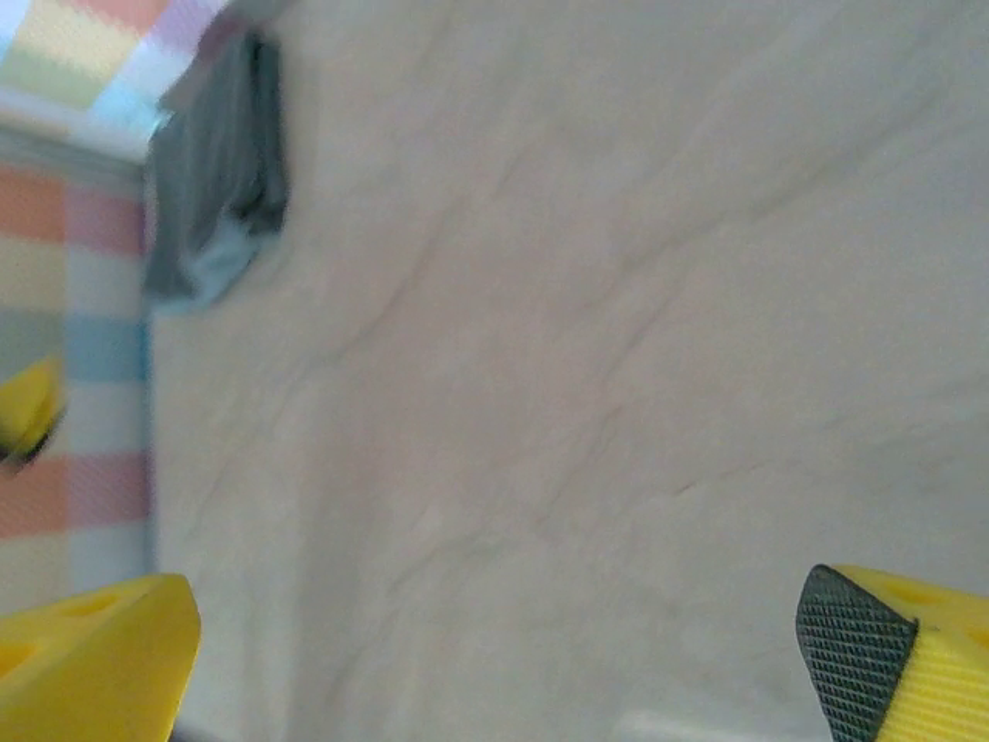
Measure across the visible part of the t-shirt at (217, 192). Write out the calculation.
Real size ≈ 23.7 cm
Opposite edges: (215, 296), (221, 46)
Size in pixels = √((221 − 215)² + (296 − 46)²) = 250 px
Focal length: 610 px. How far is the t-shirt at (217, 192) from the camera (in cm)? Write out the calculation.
Depth = focal length × real size ÷ size in pixels = 610 × 23.7 ÷ 250 = 57.8 cm
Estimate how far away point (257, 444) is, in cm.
57.5
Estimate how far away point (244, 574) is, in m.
0.580
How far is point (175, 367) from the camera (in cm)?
69.9
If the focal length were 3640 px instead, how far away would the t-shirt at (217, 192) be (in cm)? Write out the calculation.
Depth = focal length × real size ÷ size in pixels = 3640 × 23.7 ÷ 250 = 345.1 cm
